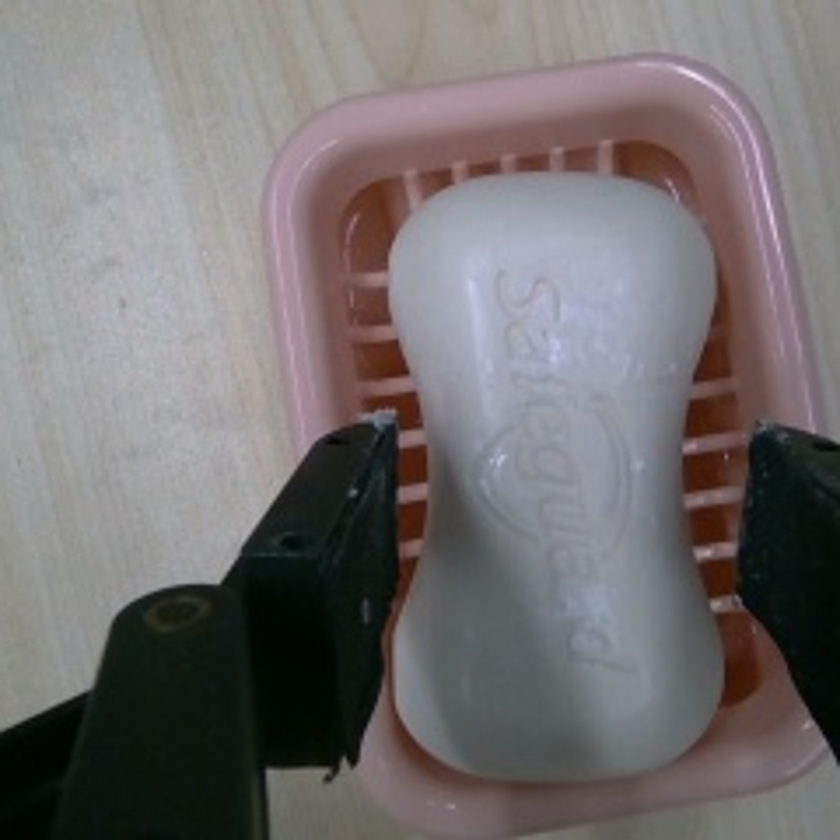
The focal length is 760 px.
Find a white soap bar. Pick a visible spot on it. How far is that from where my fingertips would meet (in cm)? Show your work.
Where the fingertips would meet: pixel (555, 463), depth ≈ 11.2 cm
White soap bar: pixel (551, 267), depth ≈ 10.6 cm
Forward = object depth - fingertip depth = 10.6 - 11.2 = -0.6 cm
Right of the fingertips ≈ -0.1 cm
Down from the fingertips ≈ -2.8 cm
Distance = √(forward² + right² + down²) = √((-0.6)² + (-0.1)² + (-2.8)²) = 2.9 cm
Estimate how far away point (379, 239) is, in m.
0.126
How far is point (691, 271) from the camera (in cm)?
11.1
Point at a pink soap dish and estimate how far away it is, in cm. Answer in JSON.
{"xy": [642, 117], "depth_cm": 12.6}
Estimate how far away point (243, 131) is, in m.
0.155
